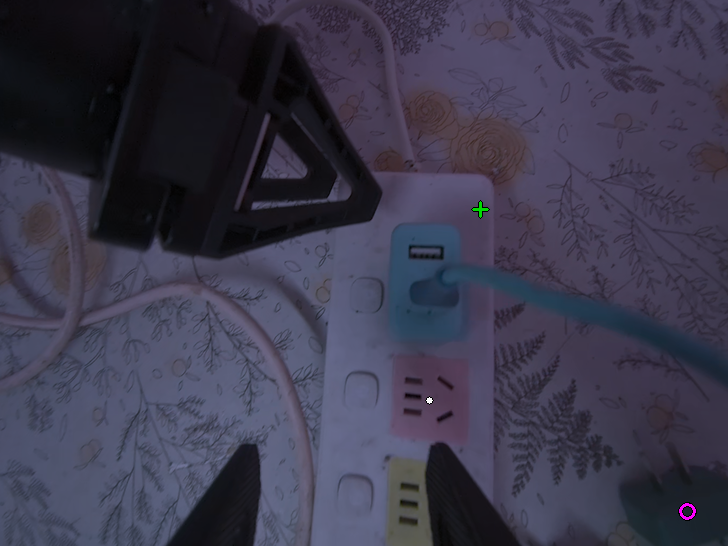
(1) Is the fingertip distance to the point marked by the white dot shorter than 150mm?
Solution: Yes.
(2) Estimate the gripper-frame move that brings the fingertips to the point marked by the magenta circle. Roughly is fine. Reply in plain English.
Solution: The three-part move needed to put the fingertips on the point marked by the magenta circle is 145mm to the right, 68mm down and 27mm forward.
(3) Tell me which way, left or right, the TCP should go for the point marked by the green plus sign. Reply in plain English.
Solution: From the hand's current position, the point marked by the green plus sign is to the right.
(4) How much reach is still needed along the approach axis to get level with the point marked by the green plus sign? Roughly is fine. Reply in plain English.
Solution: Only counting the approach direction, the point marked by the green plus sign is forward of the fingertip plane by 106mm.
